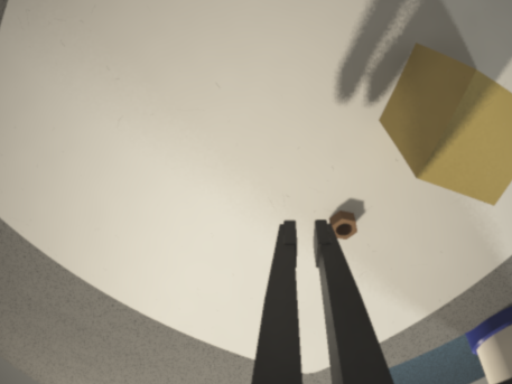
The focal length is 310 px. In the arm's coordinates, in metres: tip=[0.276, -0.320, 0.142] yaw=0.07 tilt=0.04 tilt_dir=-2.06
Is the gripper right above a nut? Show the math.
Nut: at (344, 230)
Where the gripper would land: (301, 178)
Error right in the picture ≈ 0.028 m
Error up in the picture ≈ -0.038 m
Picture right, in the arm's axes = (cos(yaw), sin(yaw)) = (cos(0.07), sin(0.07)) = (0.998, 0.070)
Picture up, in the arm's axes = (-sin(yaw), cos(yaw)) = (-0.070, 0.998)
Move = error right * picture right + error up * picture up = 0.028 * (0.998, 0.070) + (-0.038) * (-0.070, 0.998) = (0.031, -0.036) m
New position = tip + move = (0.276, -0.320) + (0.031, -0.036) = (0.307, -0.356) m
Length of the move = sqrt(0.031^2 + (-0.036)^2) = 0.048 m
Lined up (within 0.02 m)? 0.048 >= 0.02, so no
